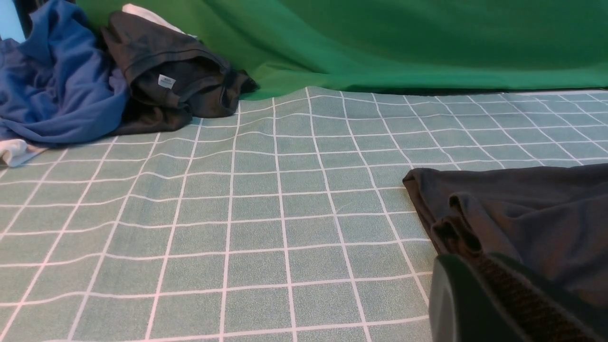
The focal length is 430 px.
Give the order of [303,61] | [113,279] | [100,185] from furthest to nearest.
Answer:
[303,61] → [100,185] → [113,279]

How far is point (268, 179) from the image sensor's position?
430 millimetres

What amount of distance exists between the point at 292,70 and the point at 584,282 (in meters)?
0.44

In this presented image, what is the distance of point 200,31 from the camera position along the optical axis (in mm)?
586

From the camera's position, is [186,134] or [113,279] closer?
[113,279]

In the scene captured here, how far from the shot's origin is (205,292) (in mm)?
310

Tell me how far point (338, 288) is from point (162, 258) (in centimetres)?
14.0

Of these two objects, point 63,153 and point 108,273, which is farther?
point 63,153

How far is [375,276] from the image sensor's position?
32.5cm

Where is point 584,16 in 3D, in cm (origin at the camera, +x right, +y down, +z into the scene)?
(38.7, -22.2, 59.5)

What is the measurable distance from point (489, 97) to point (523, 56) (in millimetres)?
86

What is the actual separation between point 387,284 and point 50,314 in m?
0.23

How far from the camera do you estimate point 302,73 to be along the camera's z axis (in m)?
0.61

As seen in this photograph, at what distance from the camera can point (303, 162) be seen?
0.46m

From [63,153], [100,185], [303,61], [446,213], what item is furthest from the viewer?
[303,61]

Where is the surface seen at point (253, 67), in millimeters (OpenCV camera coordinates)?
(-75, -157, 617)

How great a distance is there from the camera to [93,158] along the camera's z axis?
46.1cm

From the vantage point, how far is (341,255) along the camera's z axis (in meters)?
0.34

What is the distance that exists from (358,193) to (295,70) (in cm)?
26.8

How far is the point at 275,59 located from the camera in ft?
2.00

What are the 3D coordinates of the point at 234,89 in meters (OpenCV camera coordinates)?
(-0.096, -0.117, 0.579)

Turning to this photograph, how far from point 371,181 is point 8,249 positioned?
1.054ft

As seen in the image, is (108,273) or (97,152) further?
(97,152)
